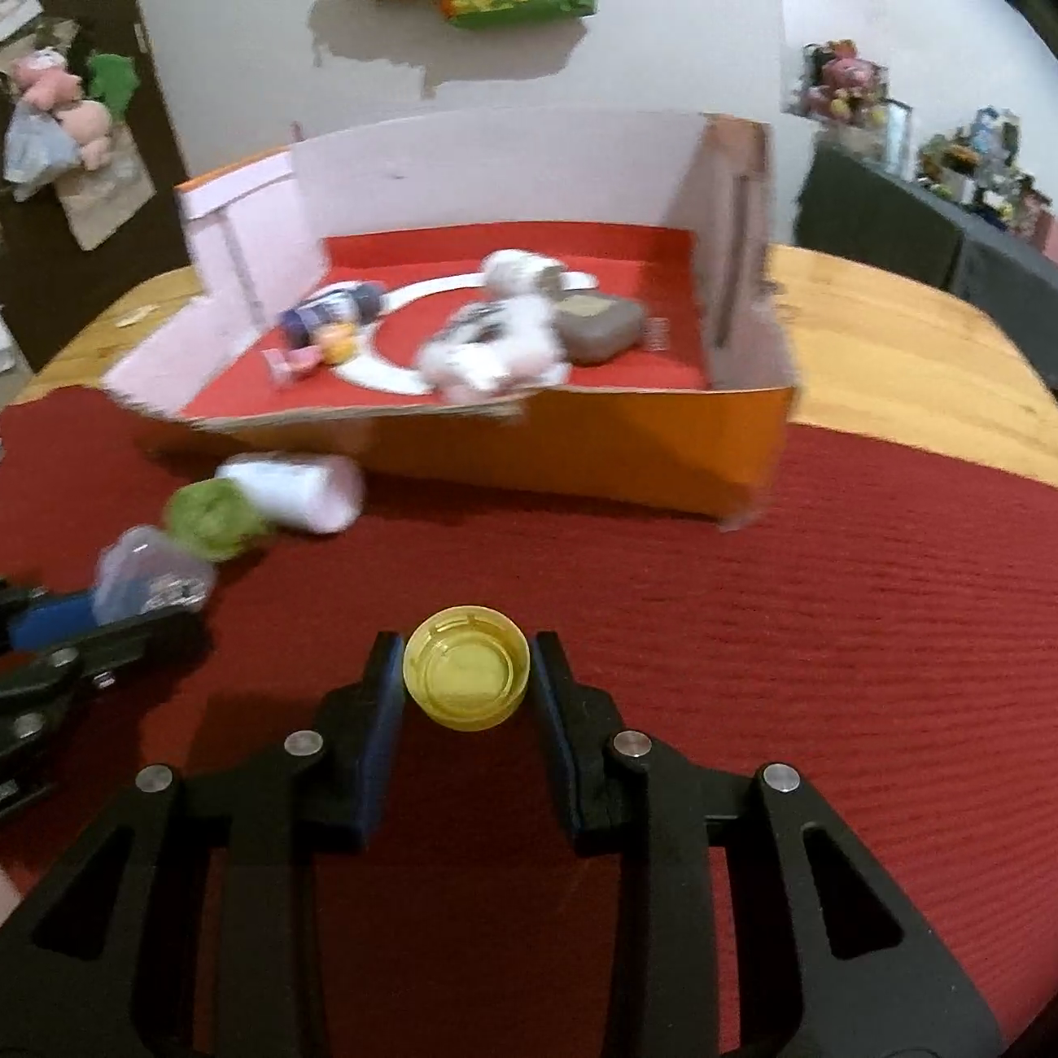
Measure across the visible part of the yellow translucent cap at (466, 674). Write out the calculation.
Physical size: about 3.0 cm
Edge pixels: (466, 605), (466, 732)
Size in the image = 732 - 605 = 127 px
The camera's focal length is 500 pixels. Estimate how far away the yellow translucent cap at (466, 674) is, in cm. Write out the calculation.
Distance = focal length * physical size / size in the image = 500 * 3.0 / 127 = 11.8 cm
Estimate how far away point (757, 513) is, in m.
0.145
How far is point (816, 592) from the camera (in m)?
0.127
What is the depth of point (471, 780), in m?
0.112
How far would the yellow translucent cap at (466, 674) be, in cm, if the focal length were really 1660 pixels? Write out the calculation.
Distance = focal length * physical size / size in the image = 1660 * 3.0 / 127 = 39.2 cm
